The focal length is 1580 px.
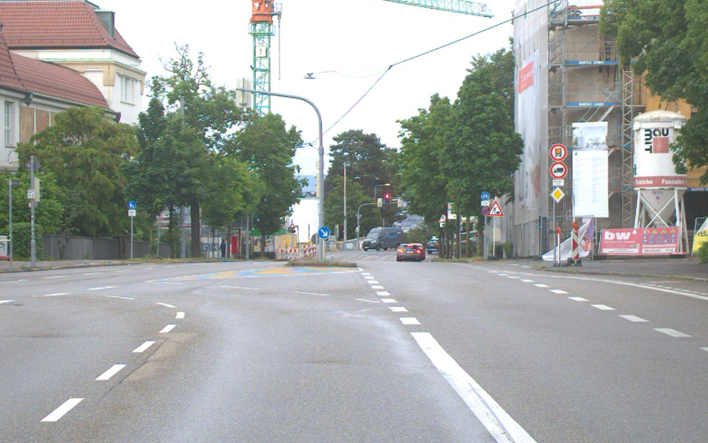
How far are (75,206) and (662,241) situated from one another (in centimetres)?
2583

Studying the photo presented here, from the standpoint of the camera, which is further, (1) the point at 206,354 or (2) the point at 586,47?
(2) the point at 586,47

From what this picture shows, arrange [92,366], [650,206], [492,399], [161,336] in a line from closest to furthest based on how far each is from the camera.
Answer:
1. [492,399]
2. [92,366]
3. [161,336]
4. [650,206]

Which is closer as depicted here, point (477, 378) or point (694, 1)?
point (477, 378)

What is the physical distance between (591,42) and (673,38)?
83.3 ft

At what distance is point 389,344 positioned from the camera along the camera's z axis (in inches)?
744

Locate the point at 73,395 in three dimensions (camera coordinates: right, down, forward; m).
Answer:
(-2.37, 1.46, 13.31)

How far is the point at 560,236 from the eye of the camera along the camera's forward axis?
75559mm

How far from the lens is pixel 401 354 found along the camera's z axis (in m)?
17.4

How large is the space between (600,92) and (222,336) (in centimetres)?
5940

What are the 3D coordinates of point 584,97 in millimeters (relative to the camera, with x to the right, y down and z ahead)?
(11365, -6071, 77852)

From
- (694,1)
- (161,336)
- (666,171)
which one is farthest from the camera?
(666,171)

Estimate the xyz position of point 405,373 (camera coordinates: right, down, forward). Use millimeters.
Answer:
(499, 1463, 15253)

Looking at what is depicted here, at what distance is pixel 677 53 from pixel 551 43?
3329 cm

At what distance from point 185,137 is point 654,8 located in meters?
31.5

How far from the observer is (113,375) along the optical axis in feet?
49.4

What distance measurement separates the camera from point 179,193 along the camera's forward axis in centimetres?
7793

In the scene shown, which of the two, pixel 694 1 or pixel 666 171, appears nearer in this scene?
pixel 694 1

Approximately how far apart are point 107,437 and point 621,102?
66.6 meters

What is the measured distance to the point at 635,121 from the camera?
74476 mm

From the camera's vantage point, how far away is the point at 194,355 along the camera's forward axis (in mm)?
17053

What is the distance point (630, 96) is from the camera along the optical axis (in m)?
76.2

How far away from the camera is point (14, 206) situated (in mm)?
67646
